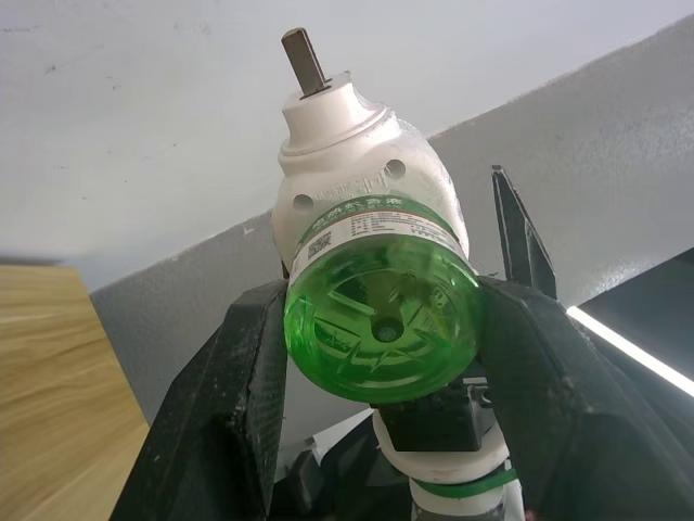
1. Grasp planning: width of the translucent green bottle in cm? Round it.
4 centimetres.
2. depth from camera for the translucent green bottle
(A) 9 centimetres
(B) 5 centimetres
(A) 9 centimetres
